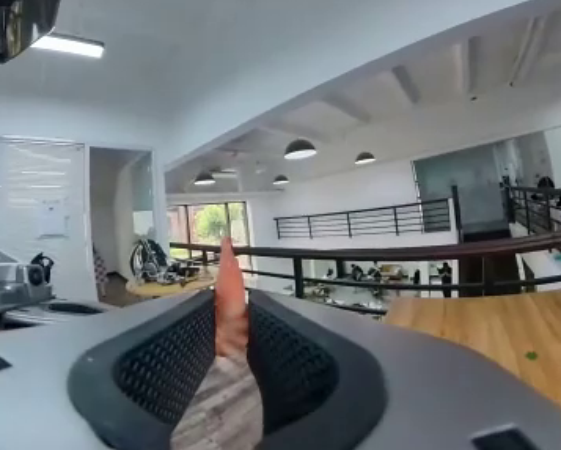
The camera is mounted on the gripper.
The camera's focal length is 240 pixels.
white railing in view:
0
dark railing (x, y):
[439, 254]
